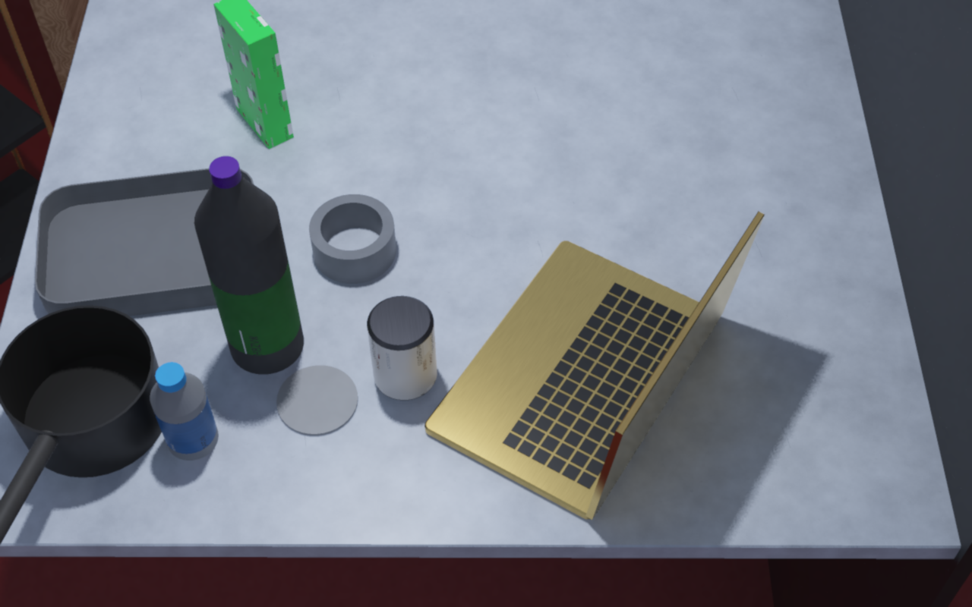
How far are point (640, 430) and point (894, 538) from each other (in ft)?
0.98

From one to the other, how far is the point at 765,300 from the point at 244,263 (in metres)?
0.63

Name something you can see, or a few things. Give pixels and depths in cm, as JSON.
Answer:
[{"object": "can", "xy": [402, 347], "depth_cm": 144.8}, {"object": "laptop", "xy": [579, 373], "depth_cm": 154.0}]

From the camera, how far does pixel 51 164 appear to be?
69.12 inches

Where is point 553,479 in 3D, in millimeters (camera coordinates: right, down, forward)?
(74, 192, 1460)

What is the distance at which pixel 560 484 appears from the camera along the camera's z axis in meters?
1.46

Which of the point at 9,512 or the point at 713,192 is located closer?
the point at 9,512

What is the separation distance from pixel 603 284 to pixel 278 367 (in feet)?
1.32

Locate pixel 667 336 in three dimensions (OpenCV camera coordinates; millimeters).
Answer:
(213, 39, 1570)

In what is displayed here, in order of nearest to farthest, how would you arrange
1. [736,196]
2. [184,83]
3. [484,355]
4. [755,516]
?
[755,516] → [484,355] → [736,196] → [184,83]

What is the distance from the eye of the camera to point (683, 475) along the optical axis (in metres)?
1.48

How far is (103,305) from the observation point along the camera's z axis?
1.58 m

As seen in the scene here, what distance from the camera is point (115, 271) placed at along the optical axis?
1.65m

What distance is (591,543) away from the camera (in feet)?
4.68

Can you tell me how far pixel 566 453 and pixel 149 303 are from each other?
1.742ft

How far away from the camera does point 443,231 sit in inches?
66.28

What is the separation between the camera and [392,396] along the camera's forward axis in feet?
5.01

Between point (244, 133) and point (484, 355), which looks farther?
point (244, 133)
